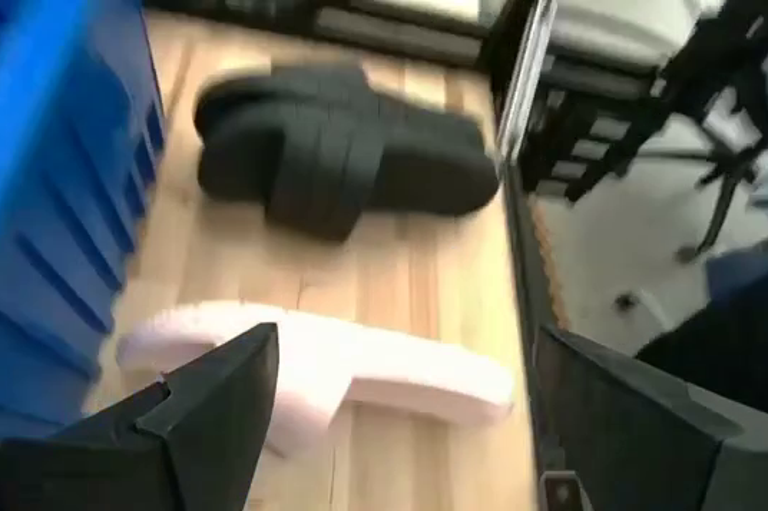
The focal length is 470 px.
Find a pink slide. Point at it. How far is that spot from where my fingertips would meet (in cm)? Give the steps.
Where the fingertips would meet: pixel (409, 343), depth ≈ 11.0 cm
Pink slide: pixel (348, 362), depth ≈ 25.2 cm
Ahead = object depth − fingertip depth = 25.2 − 11.0 = 14.2 cm
Right of the fingertips ≈ -2.0 cm
Down from the fingertips ≈ 3.6 cm
Straight-line distance = √(ahead² + right² + down²) = √(14.2² + (-2.0)² + 3.6²) = 14.8 cm
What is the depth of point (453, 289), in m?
0.39
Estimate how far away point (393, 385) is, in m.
0.27
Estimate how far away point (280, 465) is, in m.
0.30
